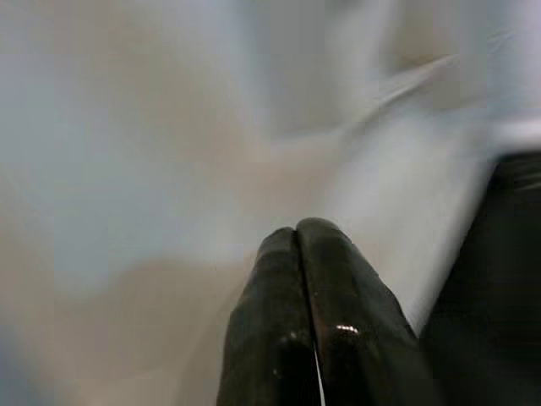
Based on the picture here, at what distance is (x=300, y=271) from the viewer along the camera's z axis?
0.072 meters

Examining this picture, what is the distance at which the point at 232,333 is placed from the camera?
0.201 feet

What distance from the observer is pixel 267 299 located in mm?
63

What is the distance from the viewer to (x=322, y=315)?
60 mm

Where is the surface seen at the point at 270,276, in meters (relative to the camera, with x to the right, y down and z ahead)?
(0.000, 0.015, 0.068)

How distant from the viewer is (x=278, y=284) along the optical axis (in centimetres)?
6.6

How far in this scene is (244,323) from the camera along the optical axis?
61 mm

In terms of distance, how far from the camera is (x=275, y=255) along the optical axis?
0.075 meters

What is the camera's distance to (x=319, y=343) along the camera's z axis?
59 mm

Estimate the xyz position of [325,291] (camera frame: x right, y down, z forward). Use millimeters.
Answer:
(10, 17, 63)

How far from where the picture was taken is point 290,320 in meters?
0.059

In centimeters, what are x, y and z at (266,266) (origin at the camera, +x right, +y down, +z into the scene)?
(-0.1, 1.4, 7.2)
